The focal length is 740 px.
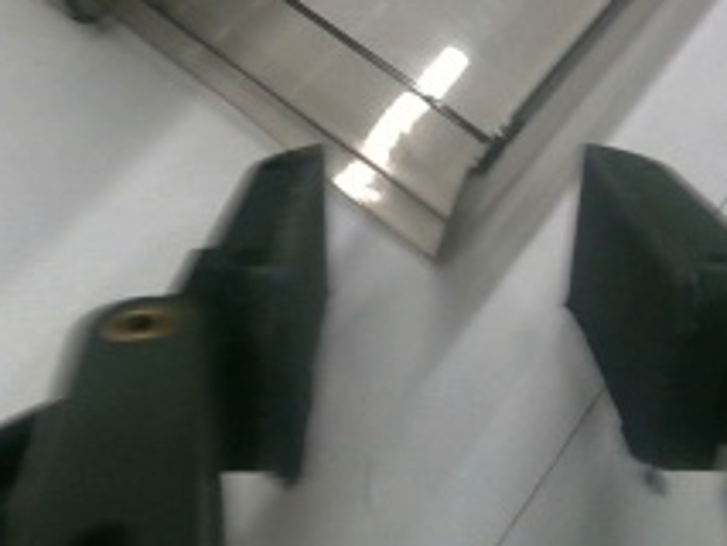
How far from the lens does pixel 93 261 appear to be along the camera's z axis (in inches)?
4.69

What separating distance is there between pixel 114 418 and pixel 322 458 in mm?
49

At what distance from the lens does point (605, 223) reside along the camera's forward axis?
0.092 metres

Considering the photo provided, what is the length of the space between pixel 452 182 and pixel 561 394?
0.129ft

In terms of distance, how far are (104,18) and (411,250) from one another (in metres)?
0.071

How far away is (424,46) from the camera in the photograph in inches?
5.29

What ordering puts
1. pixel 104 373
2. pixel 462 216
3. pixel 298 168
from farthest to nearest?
pixel 462 216
pixel 298 168
pixel 104 373

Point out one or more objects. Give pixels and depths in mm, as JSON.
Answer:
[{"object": "drawer", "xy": [363, 25], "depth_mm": 136}]

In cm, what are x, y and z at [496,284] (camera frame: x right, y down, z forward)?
(2.1, 0.2, 11.8)

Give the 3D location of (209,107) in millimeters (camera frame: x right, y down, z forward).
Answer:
(-26, -28, 129)

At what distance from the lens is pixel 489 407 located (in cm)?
11.1

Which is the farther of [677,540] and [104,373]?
[677,540]

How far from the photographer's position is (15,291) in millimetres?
117

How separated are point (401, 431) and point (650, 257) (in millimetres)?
47

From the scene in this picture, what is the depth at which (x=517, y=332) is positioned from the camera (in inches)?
4.52

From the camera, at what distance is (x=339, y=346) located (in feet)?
0.374

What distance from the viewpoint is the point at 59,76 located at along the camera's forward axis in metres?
0.132

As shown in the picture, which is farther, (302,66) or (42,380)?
(302,66)
